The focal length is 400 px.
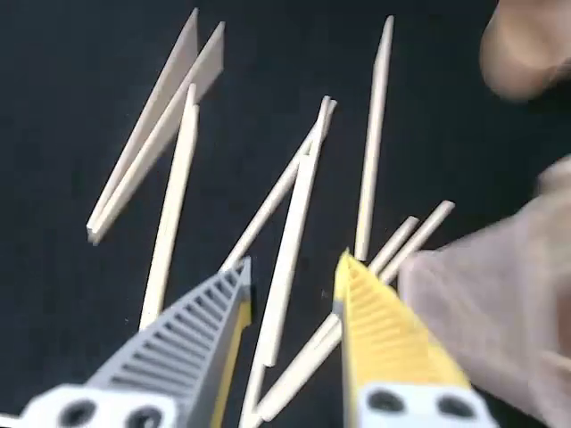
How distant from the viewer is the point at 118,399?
7.3cm

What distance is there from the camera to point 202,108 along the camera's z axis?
1.096 ft

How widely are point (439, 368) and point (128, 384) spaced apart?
65mm

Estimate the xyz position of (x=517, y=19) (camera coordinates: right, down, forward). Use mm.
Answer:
(187, -147, 312)

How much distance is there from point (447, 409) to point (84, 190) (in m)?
0.305

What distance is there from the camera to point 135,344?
0.093m

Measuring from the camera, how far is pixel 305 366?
0.272 metres

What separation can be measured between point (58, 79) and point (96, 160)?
0.088 metres

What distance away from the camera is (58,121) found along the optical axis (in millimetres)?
336

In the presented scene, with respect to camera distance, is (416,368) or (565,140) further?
(565,140)

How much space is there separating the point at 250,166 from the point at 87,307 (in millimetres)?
156

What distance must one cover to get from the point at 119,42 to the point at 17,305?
23.1cm

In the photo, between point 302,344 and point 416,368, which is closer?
point 416,368

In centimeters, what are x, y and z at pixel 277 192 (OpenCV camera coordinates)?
(0.2, -1.3, 30.6)

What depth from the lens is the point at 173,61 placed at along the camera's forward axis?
1.138ft

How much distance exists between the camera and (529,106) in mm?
323

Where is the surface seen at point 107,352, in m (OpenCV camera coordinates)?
(-0.116, 0.099, 0.281)

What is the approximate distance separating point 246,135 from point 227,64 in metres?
0.071

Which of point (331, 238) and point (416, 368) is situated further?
point (331, 238)

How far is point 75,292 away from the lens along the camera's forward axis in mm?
293

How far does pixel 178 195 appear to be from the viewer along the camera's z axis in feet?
1.018
